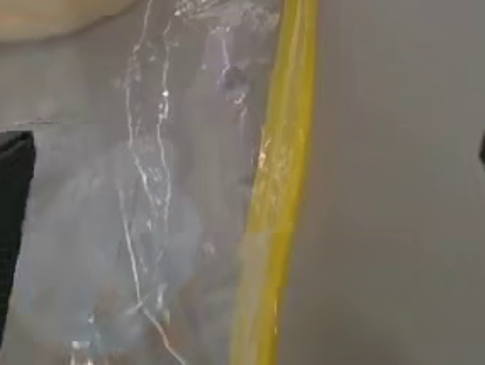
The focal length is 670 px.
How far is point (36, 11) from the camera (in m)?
0.197
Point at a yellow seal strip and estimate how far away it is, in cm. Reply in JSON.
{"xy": [285, 140], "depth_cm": 15.9}
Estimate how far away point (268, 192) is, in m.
0.150
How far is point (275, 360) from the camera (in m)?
0.125
